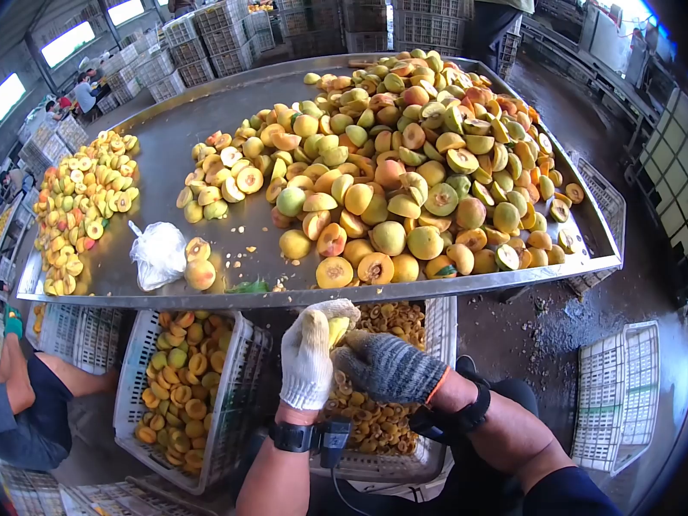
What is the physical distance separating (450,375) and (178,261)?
50.5cm

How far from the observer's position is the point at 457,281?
1.327 ft

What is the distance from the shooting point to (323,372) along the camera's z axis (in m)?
0.26

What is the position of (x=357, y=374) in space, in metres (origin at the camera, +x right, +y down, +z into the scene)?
(0.015, 0.123, 0.262)

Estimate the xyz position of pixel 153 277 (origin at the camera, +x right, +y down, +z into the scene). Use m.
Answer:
(-0.397, 0.040, 0.448)

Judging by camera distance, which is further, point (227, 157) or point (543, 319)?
point (543, 319)

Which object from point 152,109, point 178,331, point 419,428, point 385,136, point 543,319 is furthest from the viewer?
point 152,109

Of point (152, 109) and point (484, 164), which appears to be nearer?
point (484, 164)

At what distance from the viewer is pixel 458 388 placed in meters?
0.23

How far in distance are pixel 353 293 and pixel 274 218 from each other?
0.798ft

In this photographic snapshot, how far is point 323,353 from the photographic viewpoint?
0.869 ft

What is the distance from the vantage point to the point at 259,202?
1.909 feet

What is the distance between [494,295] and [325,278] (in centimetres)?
73.2

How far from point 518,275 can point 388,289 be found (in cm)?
24.8

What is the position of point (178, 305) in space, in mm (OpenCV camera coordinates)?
(-302, 87, 410)

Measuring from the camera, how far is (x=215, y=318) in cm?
69.1

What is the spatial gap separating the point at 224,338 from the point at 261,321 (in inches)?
5.74

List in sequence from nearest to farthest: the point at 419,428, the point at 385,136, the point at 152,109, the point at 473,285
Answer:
the point at 419,428, the point at 473,285, the point at 385,136, the point at 152,109

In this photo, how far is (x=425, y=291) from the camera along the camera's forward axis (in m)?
0.40

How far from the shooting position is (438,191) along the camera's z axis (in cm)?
47.1

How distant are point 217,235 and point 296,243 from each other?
20.7 cm

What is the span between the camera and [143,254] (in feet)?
1.43
